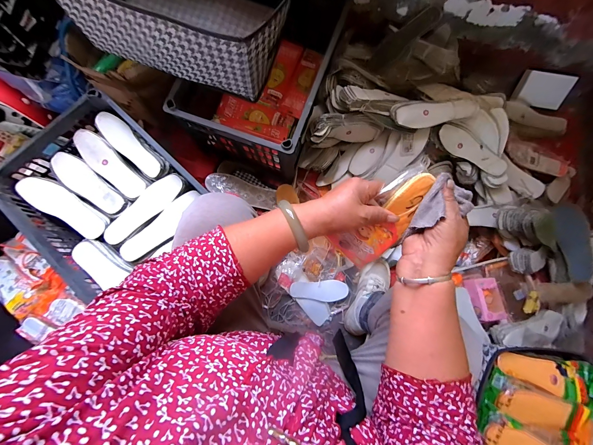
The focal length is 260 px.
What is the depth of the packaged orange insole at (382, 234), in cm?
34.9
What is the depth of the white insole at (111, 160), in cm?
66.4
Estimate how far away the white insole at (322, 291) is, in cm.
79.8
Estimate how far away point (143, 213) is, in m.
0.636
